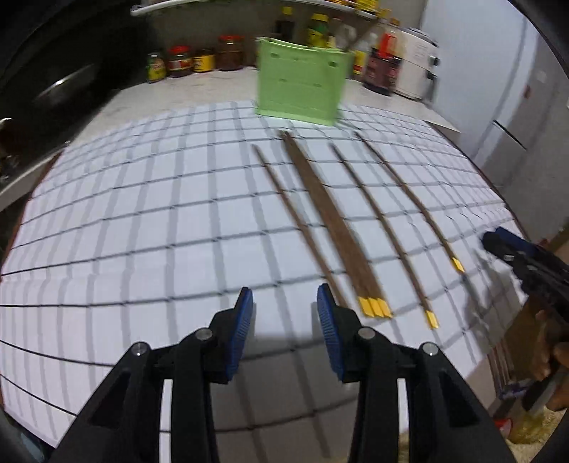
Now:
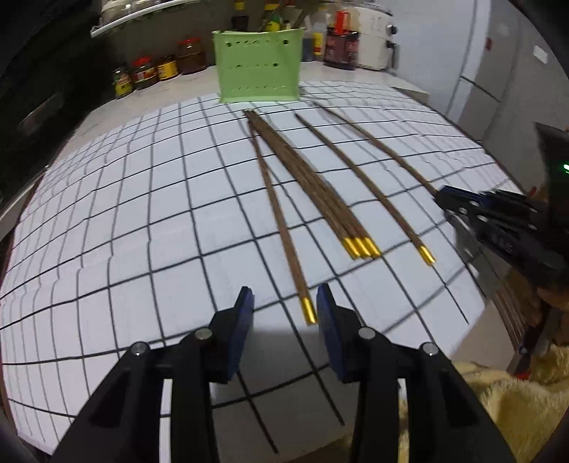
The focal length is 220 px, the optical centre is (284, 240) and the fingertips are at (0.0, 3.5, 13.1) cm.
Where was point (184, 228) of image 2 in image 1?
[206, 258]
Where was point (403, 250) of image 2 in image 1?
[411, 314]
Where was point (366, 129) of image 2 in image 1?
[397, 172]
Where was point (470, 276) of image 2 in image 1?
[466, 343]
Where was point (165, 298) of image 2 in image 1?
[182, 329]
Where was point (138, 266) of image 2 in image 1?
[154, 288]
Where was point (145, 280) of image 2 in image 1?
[161, 306]
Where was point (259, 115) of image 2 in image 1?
[295, 138]
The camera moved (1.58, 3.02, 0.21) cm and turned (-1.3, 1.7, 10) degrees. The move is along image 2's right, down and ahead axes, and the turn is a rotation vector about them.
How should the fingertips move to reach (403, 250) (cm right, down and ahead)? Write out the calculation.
Match in image 1: (411, 314)
Lens distortion: too large to triangulate
Estimated depth ≈ 15.3 cm
Right of the camera ≈ 9.3 cm
Down from the camera ≈ 0.8 cm
Offset = (right, down, depth) − fingertips = (9.3, 0.8, 15.3) − (0.0, 3.5, 13.1) = (9.3, -2.7, 2.2) cm
Between the fingers? no
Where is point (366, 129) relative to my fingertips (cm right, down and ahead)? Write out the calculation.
Match in image 1: (397, 172)
Lens distortion: too large to triangulate
Estimated depth ≈ 26.4 cm
Right of the camera ≈ 11.5 cm
Down from the camera ≈ -15.4 cm
Offset = (right, down, depth) − fingertips = (11.5, -15.4, 26.4) − (0.0, 3.5, 13.1) = (11.5, -18.9, 13.3) cm
Between the fingers? no
